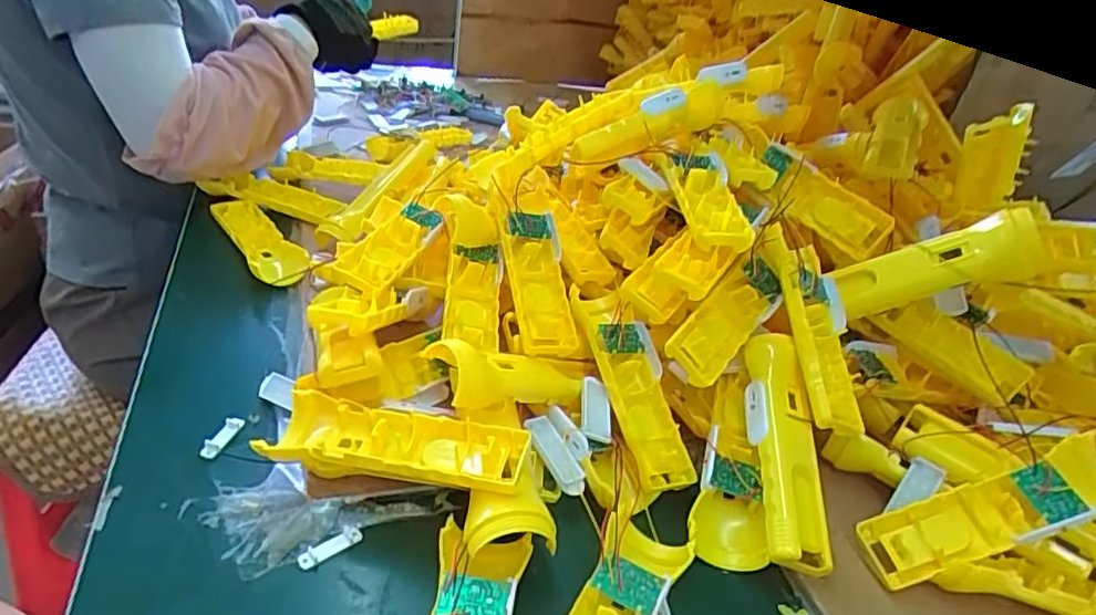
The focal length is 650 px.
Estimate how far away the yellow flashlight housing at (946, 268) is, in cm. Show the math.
Opposite edges: (826, 287), (1042, 238)
Actual span: about 16.0 cm
Span in the image = sqrt((1042 - 826)^2 + (287 - 238)^2) = 221 px
Depth = focal length * actual span / span in the image = 650 * 16.0 / 221 = 47.1 cm
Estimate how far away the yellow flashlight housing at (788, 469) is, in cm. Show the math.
Opposite edges: (763, 333), (803, 573)
Actual span: about 16.1 cm
Span in the image = sqrt((803 - 763)^2 + (573 - 333)^2) = 243 px
Depth = focal length * actual span / span in the image = 650 * 16.1 / 243 = 43.1 cm
